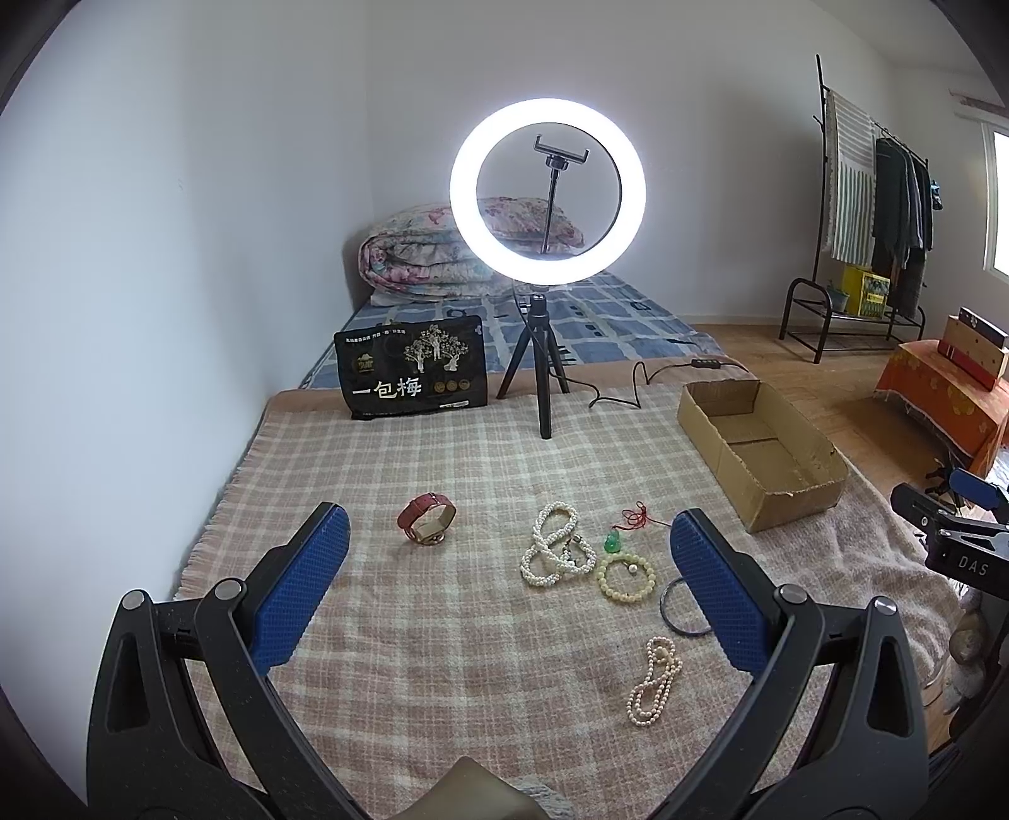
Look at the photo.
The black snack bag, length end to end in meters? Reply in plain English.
The true length of the black snack bag, not its pixel size, is 0.236 m.
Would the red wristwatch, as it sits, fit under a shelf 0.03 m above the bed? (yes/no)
no
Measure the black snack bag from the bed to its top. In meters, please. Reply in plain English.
The black snack bag stands 0.135 m high.
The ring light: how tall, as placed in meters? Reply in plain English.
In this pose, the height of the ring light is 0.452 m.
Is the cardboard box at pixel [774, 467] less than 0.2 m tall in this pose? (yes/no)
yes
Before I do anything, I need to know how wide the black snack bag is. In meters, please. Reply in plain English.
The width across the black snack bag works out to 0.144 m.
